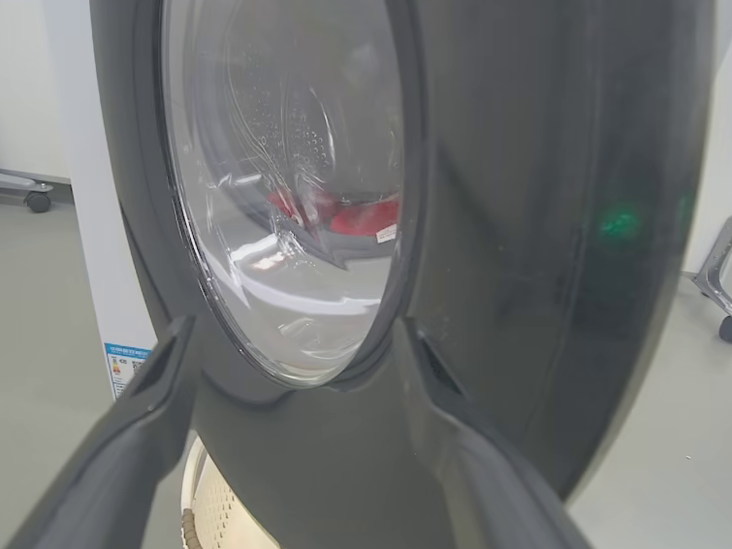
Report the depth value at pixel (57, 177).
112 cm
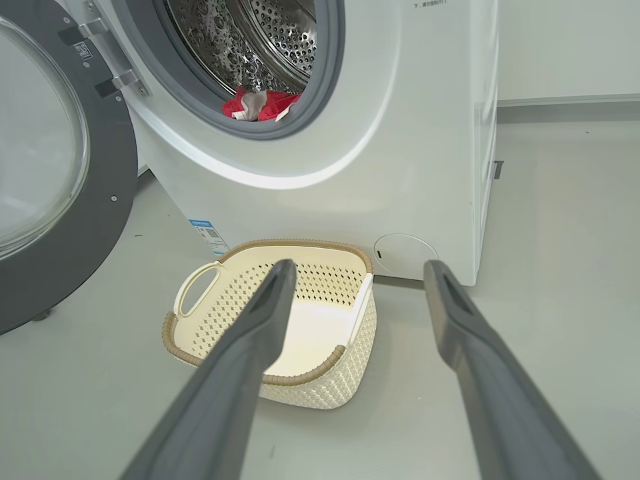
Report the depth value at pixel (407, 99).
37 cm
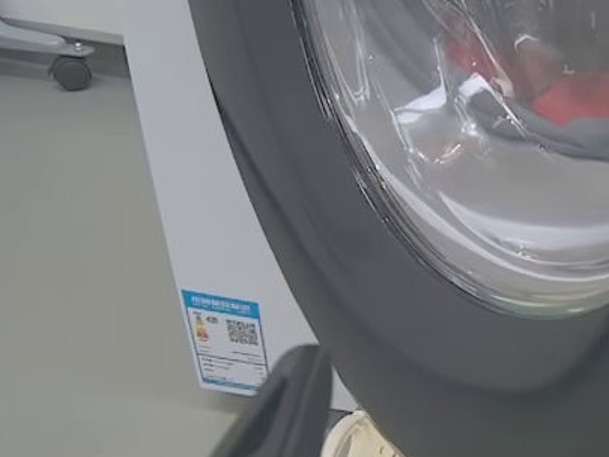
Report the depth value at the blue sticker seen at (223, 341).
67 cm
